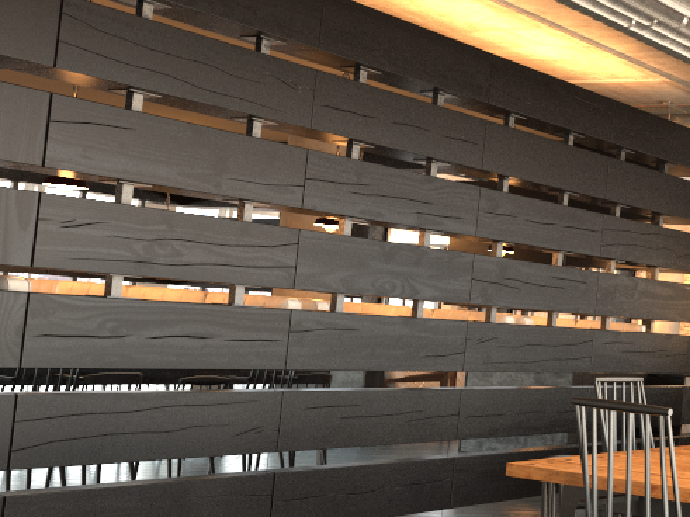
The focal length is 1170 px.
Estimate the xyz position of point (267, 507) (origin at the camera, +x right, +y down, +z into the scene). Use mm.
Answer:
(-326, 1172, 6043)

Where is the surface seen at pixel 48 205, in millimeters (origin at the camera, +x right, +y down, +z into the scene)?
(-1049, -199, 5296)

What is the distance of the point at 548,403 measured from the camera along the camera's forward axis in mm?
7451

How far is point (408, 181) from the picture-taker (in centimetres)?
656

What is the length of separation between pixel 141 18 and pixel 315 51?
0.93 metres

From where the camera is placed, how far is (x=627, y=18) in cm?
569

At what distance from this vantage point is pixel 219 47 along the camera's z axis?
577cm

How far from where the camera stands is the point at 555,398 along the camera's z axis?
24.6 ft

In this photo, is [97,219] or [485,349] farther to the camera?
[485,349]

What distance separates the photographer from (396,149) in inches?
256

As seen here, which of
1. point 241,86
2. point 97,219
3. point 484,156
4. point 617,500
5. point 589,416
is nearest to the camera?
point 617,500

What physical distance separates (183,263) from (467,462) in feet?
7.04

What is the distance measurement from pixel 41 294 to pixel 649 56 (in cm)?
431

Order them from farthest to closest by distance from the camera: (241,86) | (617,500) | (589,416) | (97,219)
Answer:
(589,416), (241,86), (97,219), (617,500)

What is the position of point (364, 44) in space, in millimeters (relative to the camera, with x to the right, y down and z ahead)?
(101, -1076, 6322)

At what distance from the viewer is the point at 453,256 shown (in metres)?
6.82

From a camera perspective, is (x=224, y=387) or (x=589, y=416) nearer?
(x=224, y=387)

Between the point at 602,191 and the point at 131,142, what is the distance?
10.7 feet

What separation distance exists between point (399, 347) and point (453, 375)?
1.68 ft

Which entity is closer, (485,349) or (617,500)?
(617,500)

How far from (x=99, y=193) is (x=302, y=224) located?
3.13m

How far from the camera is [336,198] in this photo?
6243mm

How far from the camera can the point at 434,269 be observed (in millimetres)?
6722
